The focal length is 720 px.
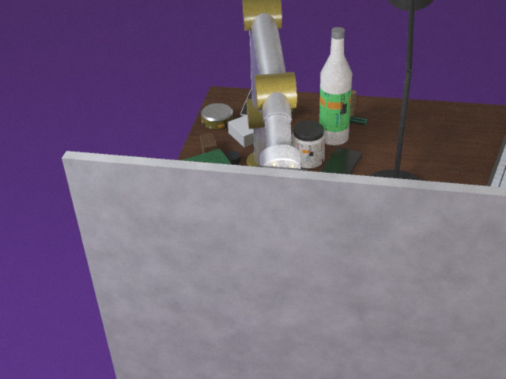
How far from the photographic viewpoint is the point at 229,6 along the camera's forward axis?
475.2cm

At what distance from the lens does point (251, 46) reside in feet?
5.002

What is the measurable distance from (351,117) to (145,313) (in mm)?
820

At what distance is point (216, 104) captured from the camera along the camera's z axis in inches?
76.83

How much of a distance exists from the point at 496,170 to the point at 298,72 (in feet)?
7.966

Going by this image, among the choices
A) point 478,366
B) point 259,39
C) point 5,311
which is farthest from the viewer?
point 5,311

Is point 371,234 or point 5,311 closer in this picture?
point 371,234

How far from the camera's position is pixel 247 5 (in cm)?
144.2

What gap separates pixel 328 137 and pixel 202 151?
0.320 meters

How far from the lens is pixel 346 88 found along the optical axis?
1.751 m

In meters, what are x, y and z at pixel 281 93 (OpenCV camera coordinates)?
(0.055, -0.182, 1.372)

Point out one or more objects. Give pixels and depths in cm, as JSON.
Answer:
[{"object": "block", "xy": [208, 142], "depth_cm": 180.3}, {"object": "jar", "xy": [309, 143], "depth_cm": 172.0}]

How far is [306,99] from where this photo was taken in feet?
6.627

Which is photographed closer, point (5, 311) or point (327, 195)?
point (327, 195)

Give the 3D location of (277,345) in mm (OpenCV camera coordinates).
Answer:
(47, 297, 1376)

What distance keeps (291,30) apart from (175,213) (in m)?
3.416

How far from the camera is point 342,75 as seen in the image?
1727 millimetres

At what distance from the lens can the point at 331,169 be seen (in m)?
1.751
